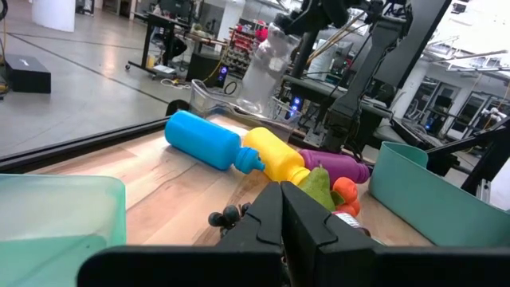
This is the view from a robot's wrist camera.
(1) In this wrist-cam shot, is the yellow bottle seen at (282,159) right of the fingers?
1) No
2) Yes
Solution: 2) Yes
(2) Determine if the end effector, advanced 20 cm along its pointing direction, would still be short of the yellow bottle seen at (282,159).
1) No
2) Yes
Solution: 2) Yes
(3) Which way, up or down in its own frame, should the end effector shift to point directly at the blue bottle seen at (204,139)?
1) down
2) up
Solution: 1) down
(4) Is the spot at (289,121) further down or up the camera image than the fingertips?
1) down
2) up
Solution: 2) up
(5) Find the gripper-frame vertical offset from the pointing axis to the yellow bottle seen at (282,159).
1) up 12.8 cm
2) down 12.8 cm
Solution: 2) down 12.8 cm
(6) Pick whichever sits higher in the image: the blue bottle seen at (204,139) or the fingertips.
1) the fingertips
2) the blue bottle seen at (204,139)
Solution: 2) the blue bottle seen at (204,139)
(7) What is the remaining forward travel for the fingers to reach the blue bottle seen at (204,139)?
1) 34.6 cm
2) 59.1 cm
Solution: 1) 34.6 cm
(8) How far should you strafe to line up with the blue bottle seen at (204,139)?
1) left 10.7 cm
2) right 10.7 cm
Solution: 1) left 10.7 cm
